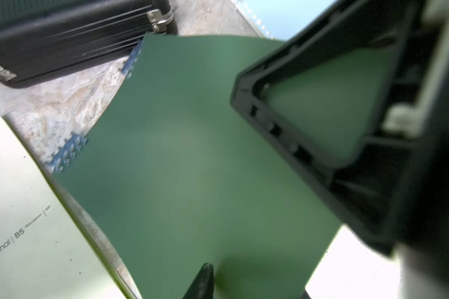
Query: How far to go forward till I'm level with the beige notebook @ 52,285?
Result: 5.2cm
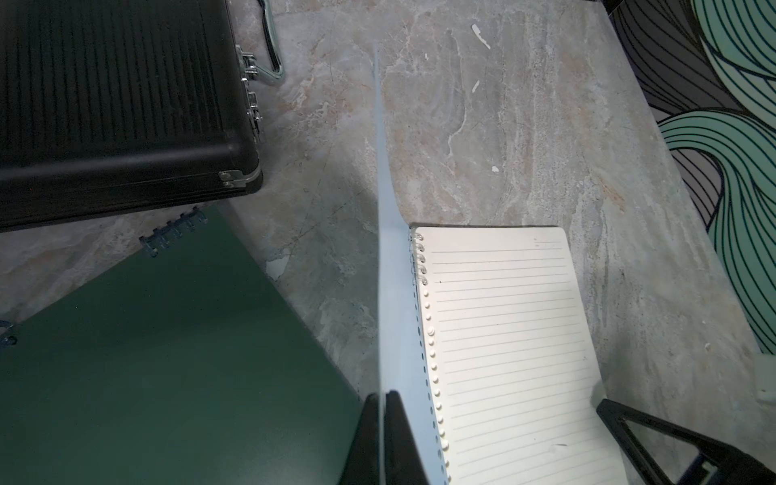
Query: How far to go forward till I'm level with the dark green notebook @ 168,378?
Result: 6.2cm
